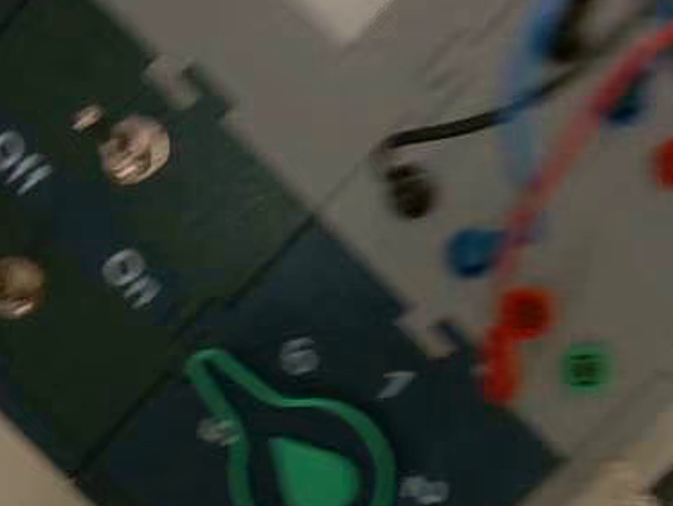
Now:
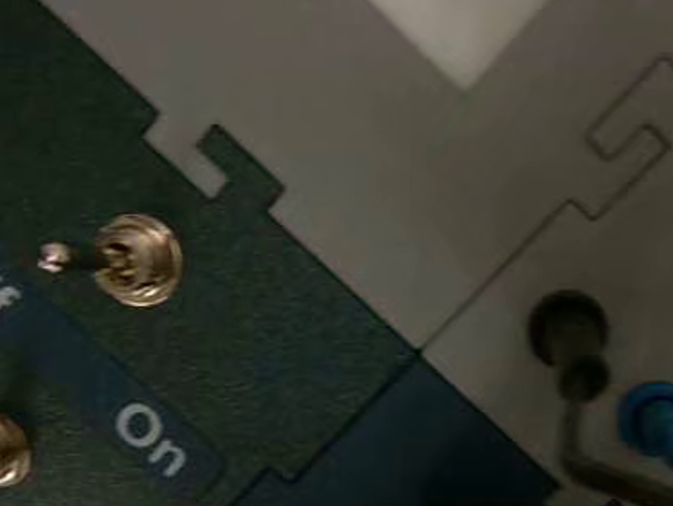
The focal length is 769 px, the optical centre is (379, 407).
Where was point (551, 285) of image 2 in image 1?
[402, 161]
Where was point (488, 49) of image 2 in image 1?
[360, 22]
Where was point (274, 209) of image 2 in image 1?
[228, 114]
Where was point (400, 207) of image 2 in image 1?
[307, 116]
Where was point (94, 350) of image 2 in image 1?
[98, 212]
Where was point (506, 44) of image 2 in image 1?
[371, 19]
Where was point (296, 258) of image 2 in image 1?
[239, 148]
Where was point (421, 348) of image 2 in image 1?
[318, 209]
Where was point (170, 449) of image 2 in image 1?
[146, 284]
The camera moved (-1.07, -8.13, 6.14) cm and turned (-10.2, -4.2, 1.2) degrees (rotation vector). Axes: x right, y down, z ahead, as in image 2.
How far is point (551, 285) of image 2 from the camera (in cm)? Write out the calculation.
In image 1: (402, 161)
Lens distortion: small
With the camera's turn undone = (402, 161) rotated by (10.2, 4.2, -1.2) degrees = (456, -4)
Parallax in y = -4 - 285 = -289 px
Pixels from centre = -4 - 407 = -411 px
Depth = (focal length × move down - pixels from centre × move ahead) / parallax = (769 × (-8.13) - (-411) × 6.14) / (-289) = (-6251.97 - (-2523.54)) / (-289) = -3728.43 / (-289) = 12.9 cm
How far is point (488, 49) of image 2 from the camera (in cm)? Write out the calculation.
In image 1: (360, 22)
Lens distortion: small
With the camera's turn undone = (360, 22) rotated by (10.2, 4.2, -1.2) degrees = (407, -169)
Parallax in y = -169 - 49 = -218 px
Pixels from centre = -169 - 407 = -576 px
Depth = (focal length × move down - pixels from centre × move ahead) / parallax = (769 × (-8.13) - (-576) × 6.14) / (-218) = (-6251.97 - (-3536.64)) / (-218) = -2715.33 / (-218) = 12.5 cm
